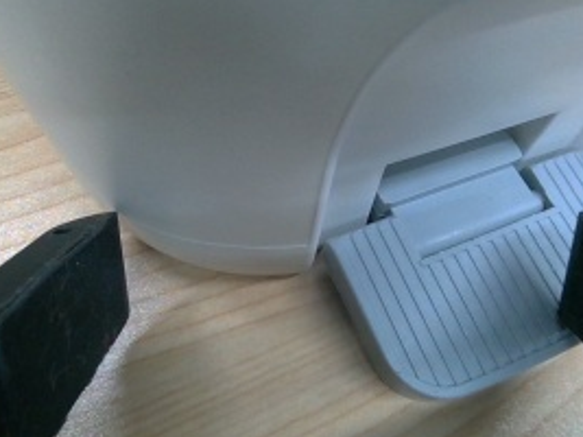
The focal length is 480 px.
Input: What's the camera depth reading for the point at x=300, y=156? Reply in plain English.
Output: From the lens, the point at x=300, y=156 is about 6.7 centimeters away.
Input: What's the camera depth reading for the point at x=485, y=306? Reply in plain English.
Output: From the lens, the point at x=485, y=306 is about 9.8 centimeters away.
Input: What's the camera depth reading for the point at x=418, y=151? Reply in plain English.
Output: From the lens, the point at x=418, y=151 is about 8.6 centimeters away.
Input: What's the camera depth reading for the point at x=536, y=223? Reply in plain English.
Output: From the lens, the point at x=536, y=223 is about 10.6 centimeters away.
Input: What's the camera depth reading for the point at x=25, y=64? Reply in plain English.
Output: From the lens, the point at x=25, y=64 is about 6.4 centimeters away.
